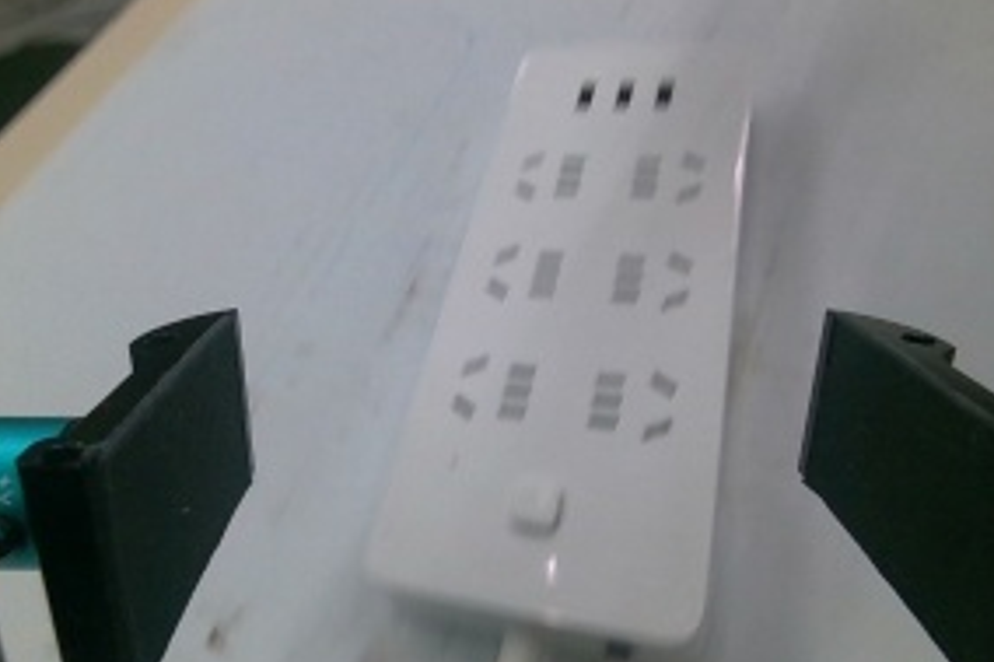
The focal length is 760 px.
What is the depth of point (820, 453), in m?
0.104
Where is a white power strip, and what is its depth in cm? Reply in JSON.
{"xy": [544, 527], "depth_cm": 19.1}
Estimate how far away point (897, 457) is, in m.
0.087
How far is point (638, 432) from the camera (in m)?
0.203
